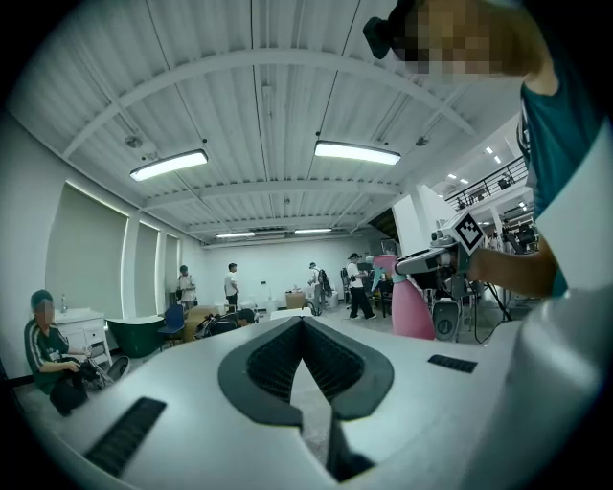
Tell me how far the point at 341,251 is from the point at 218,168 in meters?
4.804

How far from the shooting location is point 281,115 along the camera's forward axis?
1290mm

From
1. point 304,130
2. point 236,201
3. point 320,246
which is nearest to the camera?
point 304,130

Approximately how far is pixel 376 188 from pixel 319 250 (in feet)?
10.268

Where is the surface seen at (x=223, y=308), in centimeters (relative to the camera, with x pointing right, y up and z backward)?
(-210.5, -166.0, -328.8)

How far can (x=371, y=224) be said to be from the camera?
5.022 metres

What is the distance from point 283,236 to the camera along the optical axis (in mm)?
5045

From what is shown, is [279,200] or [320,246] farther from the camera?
[320,246]

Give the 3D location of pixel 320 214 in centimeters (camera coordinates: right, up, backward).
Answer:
(47.4, 92.8, -441.8)

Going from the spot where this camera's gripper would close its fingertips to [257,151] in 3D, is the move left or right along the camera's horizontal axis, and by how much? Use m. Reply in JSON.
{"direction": "left", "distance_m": 0.681}

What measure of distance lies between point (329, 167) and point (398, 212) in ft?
7.956

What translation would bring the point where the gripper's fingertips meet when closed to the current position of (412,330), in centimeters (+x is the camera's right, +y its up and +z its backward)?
(20.1, -11.5, -11.0)

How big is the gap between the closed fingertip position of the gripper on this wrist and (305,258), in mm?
5236

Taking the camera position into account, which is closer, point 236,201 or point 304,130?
point 304,130

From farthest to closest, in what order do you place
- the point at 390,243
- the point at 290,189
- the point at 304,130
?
1. the point at 390,243
2. the point at 290,189
3. the point at 304,130

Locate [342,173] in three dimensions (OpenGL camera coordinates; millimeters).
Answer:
(705, 1345, -2532)

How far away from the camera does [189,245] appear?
411.6cm

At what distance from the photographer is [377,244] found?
16.962 feet

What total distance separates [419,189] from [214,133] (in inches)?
145.29

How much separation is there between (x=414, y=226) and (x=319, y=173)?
265.4 cm

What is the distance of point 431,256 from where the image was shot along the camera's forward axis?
218 millimetres

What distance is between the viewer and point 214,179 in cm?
217.2

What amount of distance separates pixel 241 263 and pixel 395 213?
5.193 meters

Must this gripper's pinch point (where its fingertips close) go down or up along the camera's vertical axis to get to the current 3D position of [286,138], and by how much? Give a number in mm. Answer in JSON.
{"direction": "up", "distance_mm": 1443}

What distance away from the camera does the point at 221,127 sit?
1.286 m

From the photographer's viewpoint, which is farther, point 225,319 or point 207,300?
point 207,300

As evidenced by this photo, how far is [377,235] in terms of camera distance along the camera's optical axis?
5525 mm
